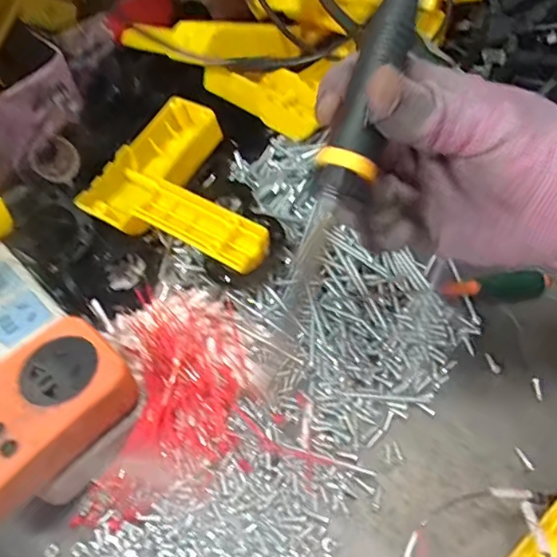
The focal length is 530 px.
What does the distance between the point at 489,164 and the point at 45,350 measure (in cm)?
24.6

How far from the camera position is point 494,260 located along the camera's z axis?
0.26m

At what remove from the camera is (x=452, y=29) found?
531 millimetres

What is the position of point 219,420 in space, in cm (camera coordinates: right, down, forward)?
(-3.5, 8.4, 31.4)

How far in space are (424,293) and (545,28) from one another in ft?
0.86

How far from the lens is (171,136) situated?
0.43 meters

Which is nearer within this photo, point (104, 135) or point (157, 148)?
point (157, 148)

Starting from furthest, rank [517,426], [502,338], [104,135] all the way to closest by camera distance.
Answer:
1. [104,135]
2. [502,338]
3. [517,426]

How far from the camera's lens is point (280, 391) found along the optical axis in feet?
1.10

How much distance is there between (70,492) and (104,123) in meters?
0.31

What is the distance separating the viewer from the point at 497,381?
33.4 cm

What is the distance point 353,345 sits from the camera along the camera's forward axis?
0.35 meters

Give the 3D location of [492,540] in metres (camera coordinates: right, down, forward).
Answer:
(0.115, 0.141, 0.285)

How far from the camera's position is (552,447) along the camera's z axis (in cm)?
31.1

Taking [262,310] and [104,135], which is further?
[104,135]

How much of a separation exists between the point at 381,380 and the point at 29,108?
0.36 m

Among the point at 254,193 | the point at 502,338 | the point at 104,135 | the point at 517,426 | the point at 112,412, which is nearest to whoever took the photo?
the point at 112,412

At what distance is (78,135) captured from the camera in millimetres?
465

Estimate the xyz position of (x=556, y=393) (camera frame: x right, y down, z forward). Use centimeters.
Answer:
(17.3, 7.1, 33.0)

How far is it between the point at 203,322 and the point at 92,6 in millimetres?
377

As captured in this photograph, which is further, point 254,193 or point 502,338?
point 254,193

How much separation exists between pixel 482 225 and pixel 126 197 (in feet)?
0.90

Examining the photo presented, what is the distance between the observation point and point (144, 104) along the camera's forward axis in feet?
1.54
